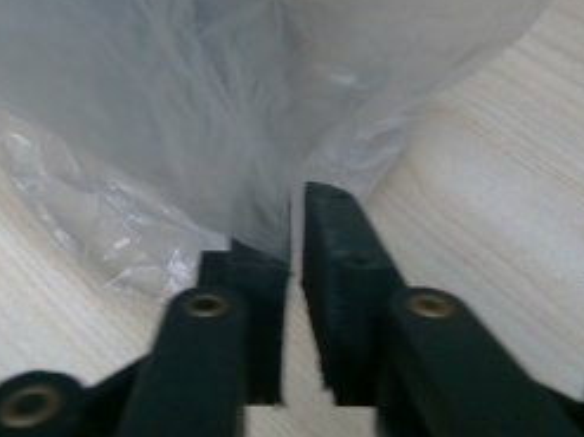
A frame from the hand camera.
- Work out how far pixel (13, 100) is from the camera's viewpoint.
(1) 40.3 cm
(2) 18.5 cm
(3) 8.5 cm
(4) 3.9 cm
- (2)
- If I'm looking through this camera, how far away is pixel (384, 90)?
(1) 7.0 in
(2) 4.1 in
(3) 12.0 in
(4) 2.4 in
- (1)
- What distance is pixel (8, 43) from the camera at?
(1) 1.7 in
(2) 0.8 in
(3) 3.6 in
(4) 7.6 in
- (4)
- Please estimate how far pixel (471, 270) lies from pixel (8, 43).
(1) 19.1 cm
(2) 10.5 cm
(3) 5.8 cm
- (1)
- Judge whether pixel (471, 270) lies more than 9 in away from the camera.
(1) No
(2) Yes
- (1)
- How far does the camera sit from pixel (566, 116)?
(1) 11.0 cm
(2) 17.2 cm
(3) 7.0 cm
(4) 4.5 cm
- (2)
